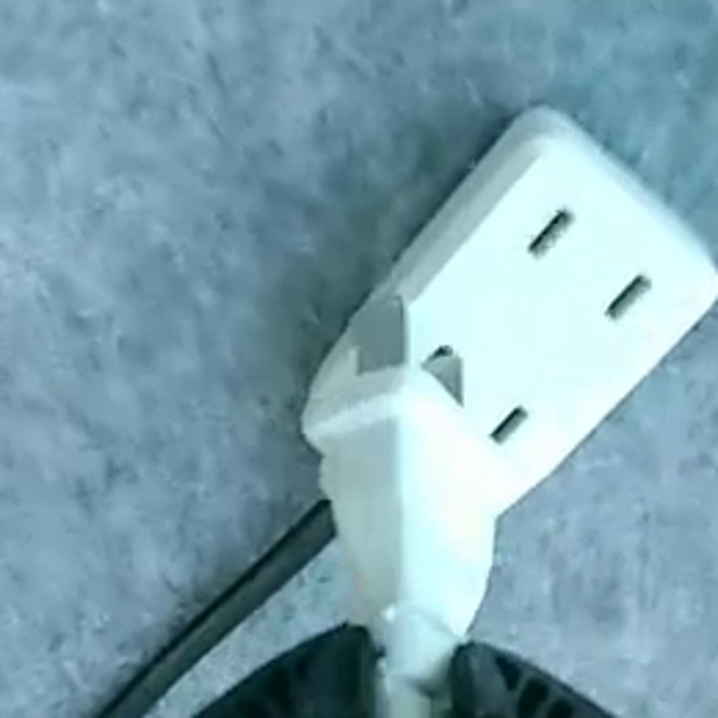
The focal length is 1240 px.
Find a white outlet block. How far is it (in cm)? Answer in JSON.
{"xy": [559, 280], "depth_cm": 14.4}
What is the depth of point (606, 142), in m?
0.157
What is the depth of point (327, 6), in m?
0.150
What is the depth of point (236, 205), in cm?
15.8
